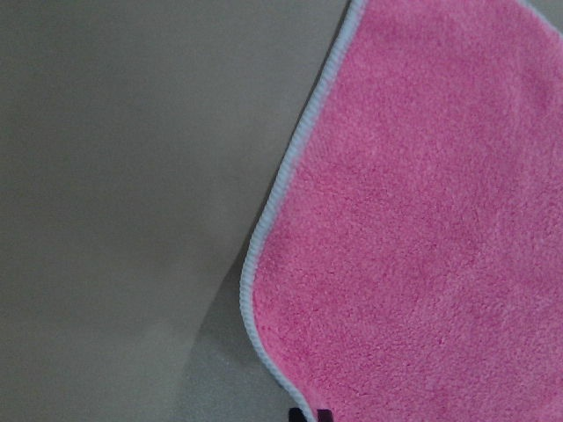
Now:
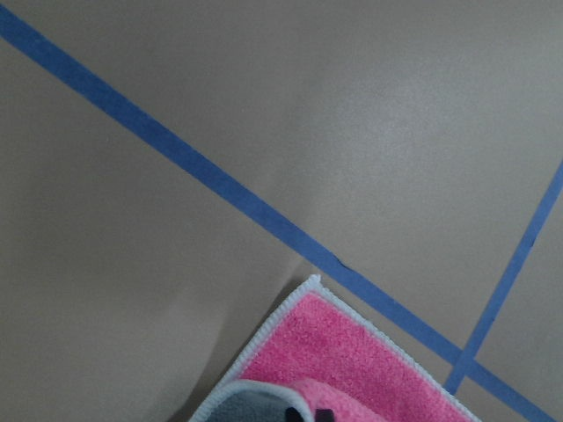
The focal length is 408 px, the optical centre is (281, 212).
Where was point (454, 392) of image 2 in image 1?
out of view
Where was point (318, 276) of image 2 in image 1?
out of view
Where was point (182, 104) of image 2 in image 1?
out of view
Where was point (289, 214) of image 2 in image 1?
out of view
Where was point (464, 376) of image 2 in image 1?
out of view
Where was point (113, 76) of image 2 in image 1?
out of view
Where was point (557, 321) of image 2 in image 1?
out of view
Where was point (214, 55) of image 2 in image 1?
out of view
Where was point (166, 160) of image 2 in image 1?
out of view
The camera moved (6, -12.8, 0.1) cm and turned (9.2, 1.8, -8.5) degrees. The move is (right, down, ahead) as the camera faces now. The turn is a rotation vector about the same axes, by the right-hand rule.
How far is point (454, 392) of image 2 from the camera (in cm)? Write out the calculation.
Same point in image 1: out of view, so can't triangulate
Depth by eye ~ 22.7 cm
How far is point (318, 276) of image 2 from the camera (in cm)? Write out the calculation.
Same point in image 1: out of view, so can't triangulate
Depth by eye ~ 19.1 cm
